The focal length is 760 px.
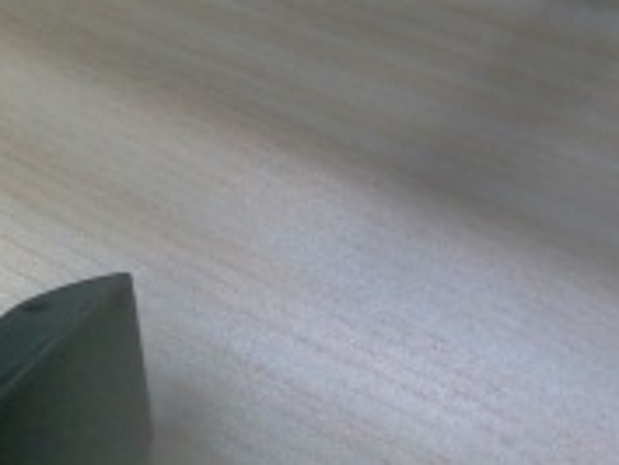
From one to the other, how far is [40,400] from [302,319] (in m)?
0.04

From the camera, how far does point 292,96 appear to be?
0.402ft

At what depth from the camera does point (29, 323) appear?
0.07 metres

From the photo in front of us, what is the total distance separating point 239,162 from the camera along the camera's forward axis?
0.12 meters

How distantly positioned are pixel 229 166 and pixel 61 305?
0.05 meters

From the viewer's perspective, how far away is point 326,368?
0.329 ft

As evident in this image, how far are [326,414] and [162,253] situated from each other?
0.111 feet

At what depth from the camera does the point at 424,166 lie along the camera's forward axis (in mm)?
113

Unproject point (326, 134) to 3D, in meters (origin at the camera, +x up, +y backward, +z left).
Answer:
(0.015, -0.118, -0.003)

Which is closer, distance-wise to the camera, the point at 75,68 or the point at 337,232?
the point at 337,232

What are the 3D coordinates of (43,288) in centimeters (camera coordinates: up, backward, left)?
(-0.8, -11.3, 3.6)

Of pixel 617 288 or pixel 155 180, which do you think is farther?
pixel 155 180

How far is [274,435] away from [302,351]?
0.038 feet

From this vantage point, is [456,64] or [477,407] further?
[456,64]

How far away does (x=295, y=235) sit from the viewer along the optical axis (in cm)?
11.0

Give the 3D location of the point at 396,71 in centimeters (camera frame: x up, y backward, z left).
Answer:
(2.6, -12.2, -1.4)

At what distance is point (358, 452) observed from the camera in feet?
0.31

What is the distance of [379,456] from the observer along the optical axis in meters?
0.09

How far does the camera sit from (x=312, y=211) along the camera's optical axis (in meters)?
0.11

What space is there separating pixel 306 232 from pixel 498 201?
2.8 cm
